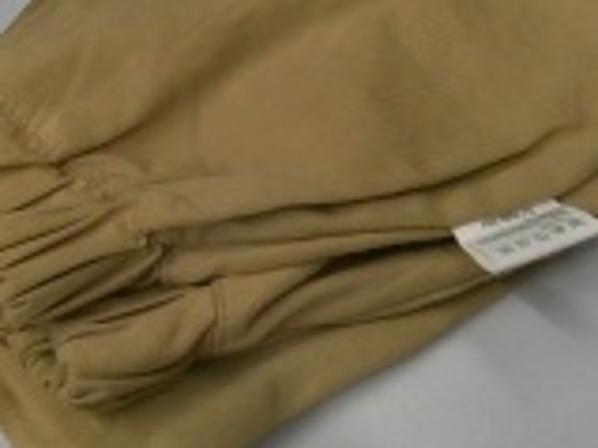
Operator: At what distance from the camera does the spot at [62, 99] appear, in cm? Return JSON.
Robot: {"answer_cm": 20.0}
Operator: distance from camera to the label at [520, 235], in cm? Return JSON.
Robot: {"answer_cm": 18.0}
Operator: Is the spot at [460, 39] located more distant from the camera compared to the spot at [396, 220]? Return JSON.
Robot: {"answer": true}
Operator: At what distance from the camera does the garment at [340, 84] appear, in cm? Return JSON.
Robot: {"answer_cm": 20.3}
